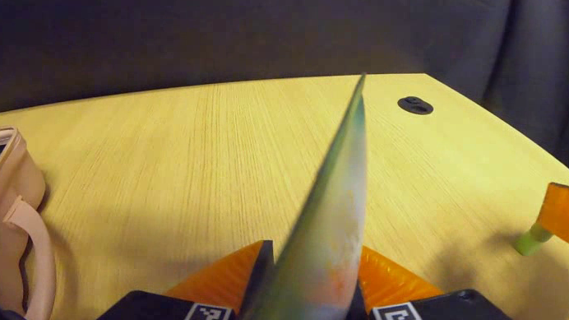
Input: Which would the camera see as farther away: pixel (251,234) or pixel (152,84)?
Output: pixel (152,84)
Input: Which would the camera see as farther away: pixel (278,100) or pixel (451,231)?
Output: pixel (278,100)
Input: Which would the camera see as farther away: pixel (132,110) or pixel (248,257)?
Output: pixel (132,110)
